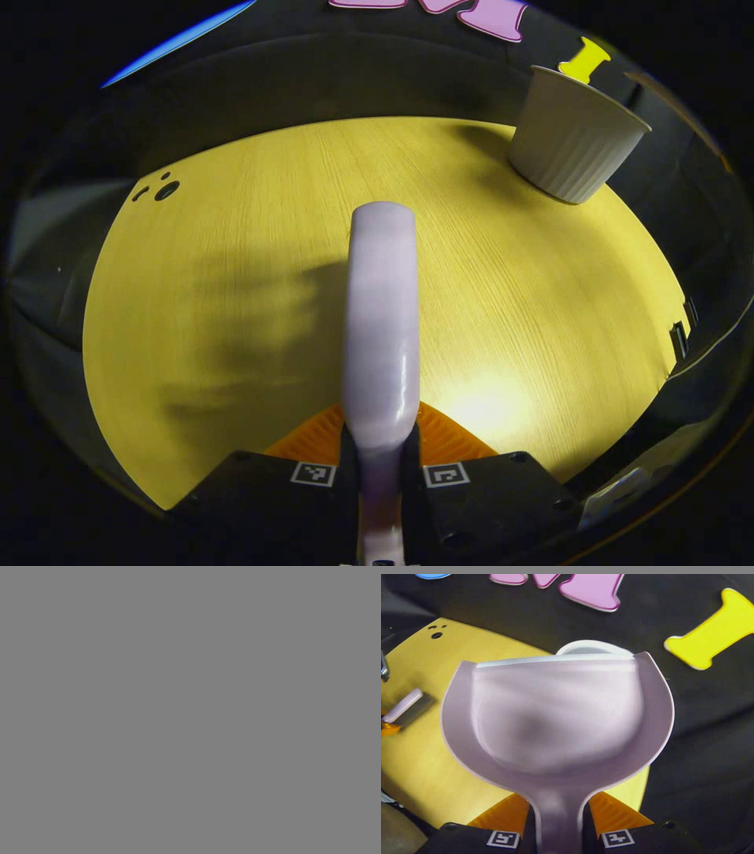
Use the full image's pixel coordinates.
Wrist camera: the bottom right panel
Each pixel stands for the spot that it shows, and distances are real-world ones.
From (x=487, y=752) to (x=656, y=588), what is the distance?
442 mm

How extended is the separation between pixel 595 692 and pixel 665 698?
0.235 feet

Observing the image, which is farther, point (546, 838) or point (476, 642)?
point (476, 642)

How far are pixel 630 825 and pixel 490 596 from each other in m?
0.664

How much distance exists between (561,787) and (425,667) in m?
0.670

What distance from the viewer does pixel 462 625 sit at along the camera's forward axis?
0.634 m

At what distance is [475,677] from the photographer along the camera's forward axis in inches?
7.24

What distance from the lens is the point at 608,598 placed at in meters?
0.328

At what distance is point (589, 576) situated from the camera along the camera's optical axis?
289 millimetres

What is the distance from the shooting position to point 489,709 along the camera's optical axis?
181 mm

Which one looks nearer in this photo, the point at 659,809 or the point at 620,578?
the point at 620,578

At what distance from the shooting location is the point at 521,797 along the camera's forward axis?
11.7cm

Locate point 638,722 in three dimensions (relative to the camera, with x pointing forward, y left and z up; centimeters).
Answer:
(17.2, -7.1, -1.0)

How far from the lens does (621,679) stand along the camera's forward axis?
0.614ft

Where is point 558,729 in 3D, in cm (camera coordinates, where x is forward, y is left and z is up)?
(17.7, 0.8, -1.8)

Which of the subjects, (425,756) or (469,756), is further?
(425,756)

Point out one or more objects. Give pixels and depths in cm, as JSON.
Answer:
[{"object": "dustpan", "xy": [557, 720], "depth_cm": 18.0}]

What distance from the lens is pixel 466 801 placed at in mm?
346
